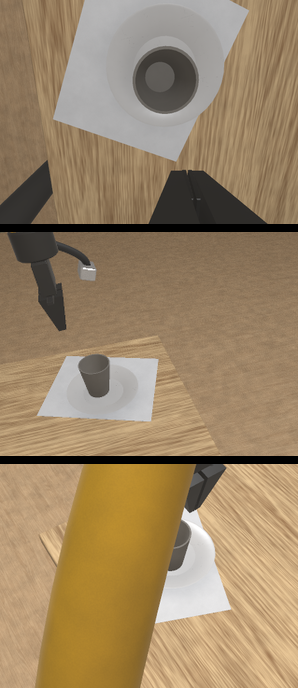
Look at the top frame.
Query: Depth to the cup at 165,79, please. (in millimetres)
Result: 272mm.
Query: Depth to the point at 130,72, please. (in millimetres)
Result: 271mm.
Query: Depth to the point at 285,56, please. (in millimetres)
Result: 276mm.
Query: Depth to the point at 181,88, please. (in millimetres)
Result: 234mm.
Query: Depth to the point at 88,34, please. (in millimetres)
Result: 263mm.
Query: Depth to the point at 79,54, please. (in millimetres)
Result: 269mm.
